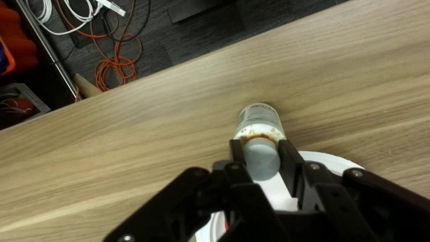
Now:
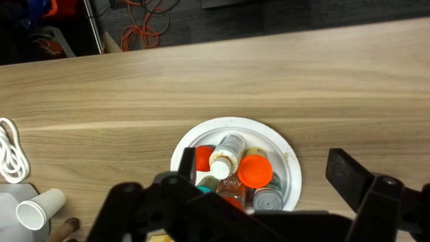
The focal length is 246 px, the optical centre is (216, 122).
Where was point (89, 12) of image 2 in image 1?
[53, 58]
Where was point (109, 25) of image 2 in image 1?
[79, 66]
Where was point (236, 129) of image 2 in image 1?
hidden
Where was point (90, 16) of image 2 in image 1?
[55, 62]
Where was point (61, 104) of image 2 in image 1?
[21, 191]
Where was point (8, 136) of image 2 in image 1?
out of view
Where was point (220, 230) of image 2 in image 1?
on the gripper
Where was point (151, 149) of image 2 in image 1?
hidden
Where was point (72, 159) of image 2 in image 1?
out of view
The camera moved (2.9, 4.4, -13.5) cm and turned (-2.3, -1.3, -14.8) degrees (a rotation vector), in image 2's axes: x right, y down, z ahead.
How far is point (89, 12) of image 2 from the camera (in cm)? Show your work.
In image 1: (53, 58)
Lens distortion: small
Corrected for the turn = (53, 58) rotated by (2.3, 1.3, 14.8) degrees = (81, 9)
Parallax in x = 81 − 89 = -8 px, too small to triangulate
Estimated depth ≈ 142.6 cm
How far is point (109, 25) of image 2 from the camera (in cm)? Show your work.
In image 1: (79, 66)
Lens distortion: small
Corrected for the turn = (79, 66) rotated by (2.3, 1.3, 14.8) degrees = (105, 24)
Parallax in x = 105 − 109 = -4 px, too small to triangulate
Estimated depth ≈ 151.2 cm
